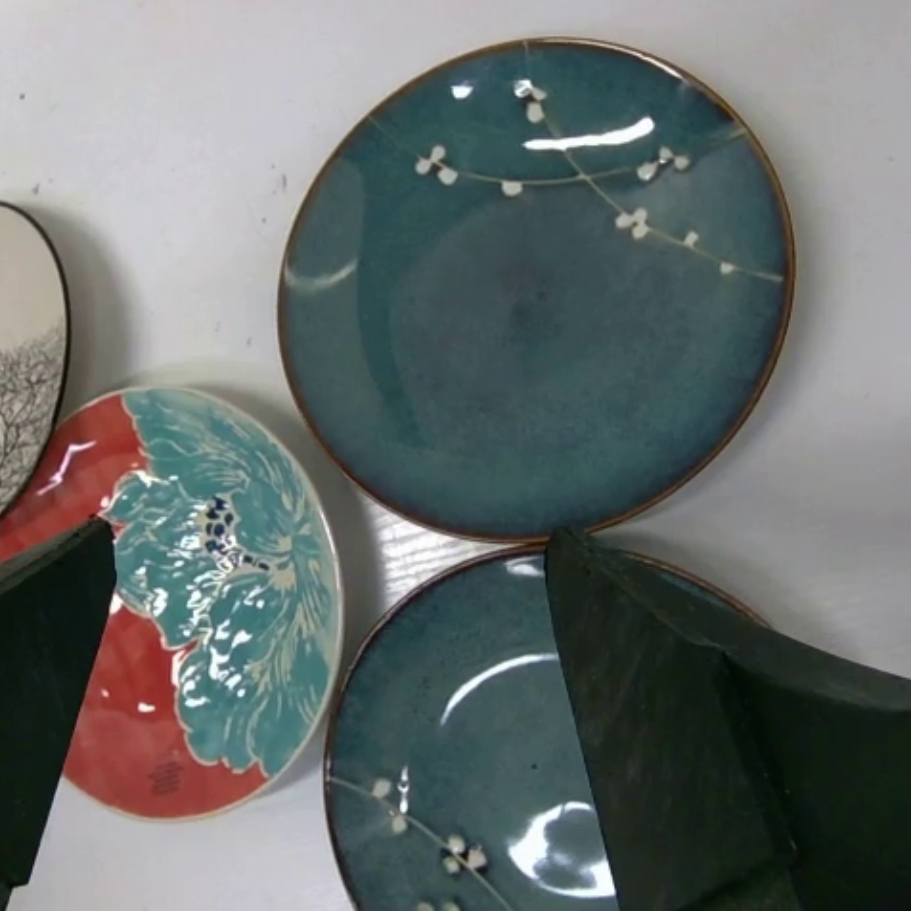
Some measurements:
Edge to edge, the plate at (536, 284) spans 0.21 meters.
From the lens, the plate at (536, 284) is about 0.33 meters away.
